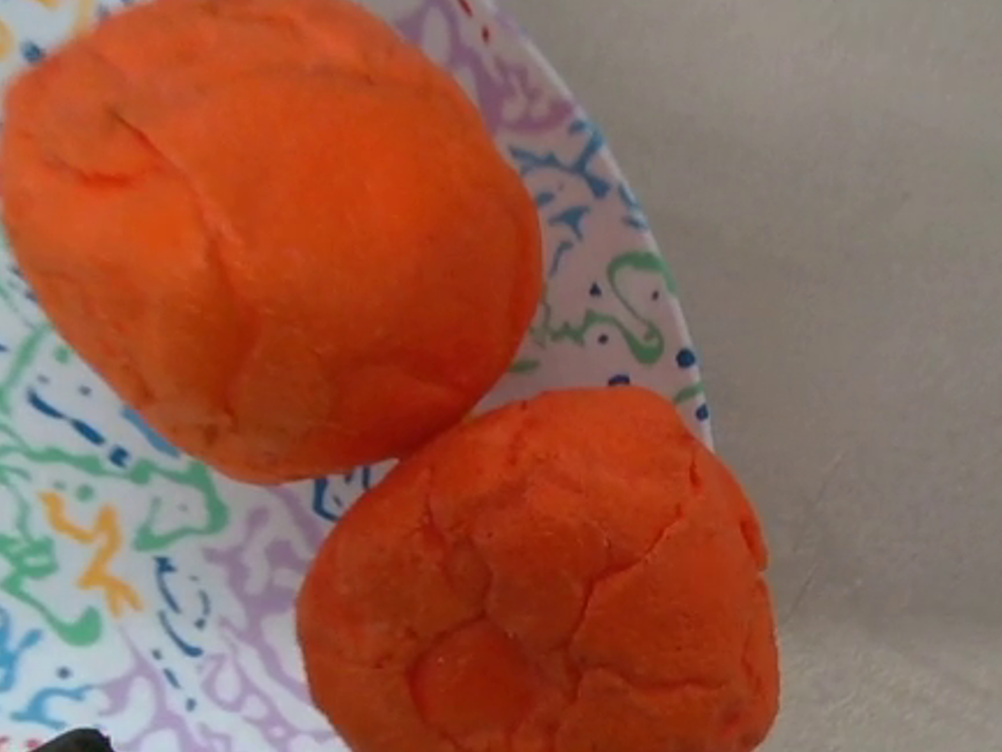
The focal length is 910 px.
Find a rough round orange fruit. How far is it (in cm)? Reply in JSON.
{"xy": [264, 230], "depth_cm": 9.0}
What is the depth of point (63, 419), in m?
0.154
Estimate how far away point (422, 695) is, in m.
0.109
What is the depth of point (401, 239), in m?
0.097
